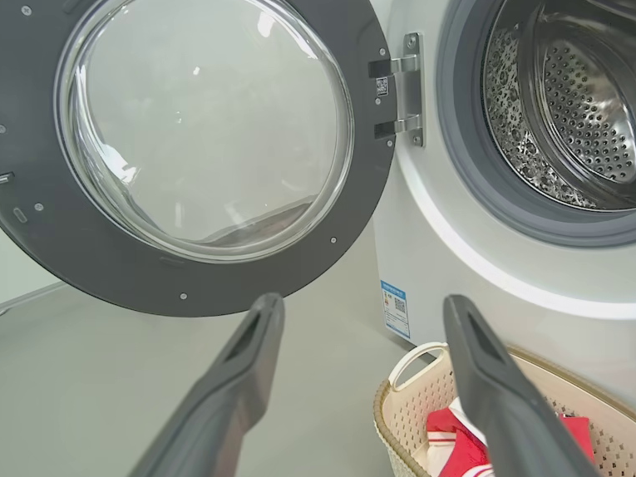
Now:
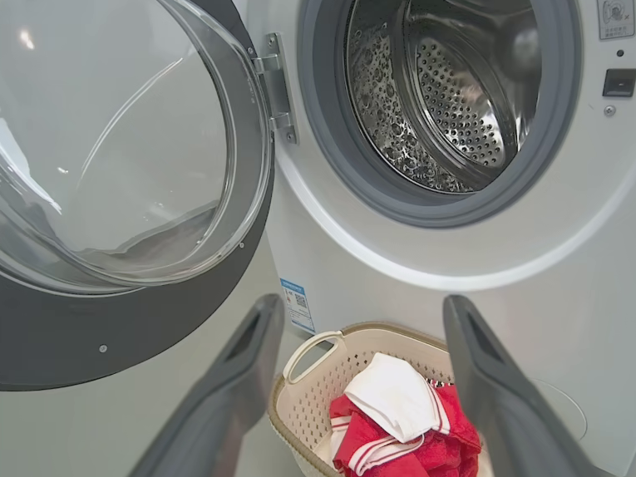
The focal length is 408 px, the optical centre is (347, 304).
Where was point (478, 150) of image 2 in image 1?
[605, 163]
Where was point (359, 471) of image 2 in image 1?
out of view
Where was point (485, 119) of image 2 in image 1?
[618, 129]
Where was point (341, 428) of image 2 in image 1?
[441, 443]
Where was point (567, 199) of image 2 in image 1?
out of view
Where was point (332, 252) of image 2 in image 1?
[444, 261]
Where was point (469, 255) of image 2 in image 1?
[608, 281]
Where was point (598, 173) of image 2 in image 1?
out of view
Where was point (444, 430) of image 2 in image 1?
hidden
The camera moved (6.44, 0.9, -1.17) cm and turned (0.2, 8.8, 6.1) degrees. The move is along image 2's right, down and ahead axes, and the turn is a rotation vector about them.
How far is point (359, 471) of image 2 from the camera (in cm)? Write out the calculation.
Same point in image 1: out of view, so can't triangulate
Depth ≈ 45.8 cm
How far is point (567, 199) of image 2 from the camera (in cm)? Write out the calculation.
Same point in image 1: out of view, so can't triangulate
Depth ≈ 39.5 cm
